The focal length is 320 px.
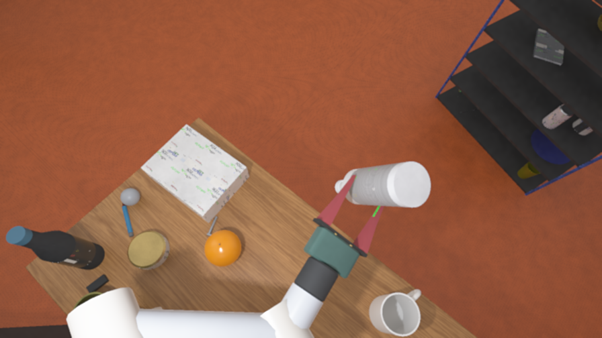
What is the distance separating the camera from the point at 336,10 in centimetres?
241.3

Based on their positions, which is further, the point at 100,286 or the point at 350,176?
the point at 100,286

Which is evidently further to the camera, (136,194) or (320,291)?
(136,194)

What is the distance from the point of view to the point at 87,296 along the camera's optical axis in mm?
631

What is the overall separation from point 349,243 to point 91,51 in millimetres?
2385

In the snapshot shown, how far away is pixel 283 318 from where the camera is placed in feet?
1.542

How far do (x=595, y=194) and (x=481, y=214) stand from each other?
71.7 centimetres

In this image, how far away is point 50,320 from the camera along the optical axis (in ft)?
4.929

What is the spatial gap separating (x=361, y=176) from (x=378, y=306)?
0.301 meters

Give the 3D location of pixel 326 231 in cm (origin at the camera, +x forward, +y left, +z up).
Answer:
(51.3, -4.1, -9.9)

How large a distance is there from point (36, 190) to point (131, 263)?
4.866ft

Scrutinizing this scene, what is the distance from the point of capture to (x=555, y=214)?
1.815m

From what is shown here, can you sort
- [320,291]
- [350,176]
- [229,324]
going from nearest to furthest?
[229,324] < [320,291] < [350,176]

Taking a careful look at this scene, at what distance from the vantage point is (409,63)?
2.228 m

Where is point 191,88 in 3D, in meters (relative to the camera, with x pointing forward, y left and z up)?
(2.070, 0.700, 0.515)

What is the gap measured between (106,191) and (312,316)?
1.682 meters

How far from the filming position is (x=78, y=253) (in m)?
0.665

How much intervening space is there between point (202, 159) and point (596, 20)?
1.734m

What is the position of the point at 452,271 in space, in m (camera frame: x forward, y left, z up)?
(1.663, -0.781, -0.532)

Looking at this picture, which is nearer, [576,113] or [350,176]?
[350,176]

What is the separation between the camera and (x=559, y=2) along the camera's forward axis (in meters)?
1.423

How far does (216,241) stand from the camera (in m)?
0.707

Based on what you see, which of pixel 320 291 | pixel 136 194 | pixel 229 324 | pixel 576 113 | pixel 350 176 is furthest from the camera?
pixel 576 113
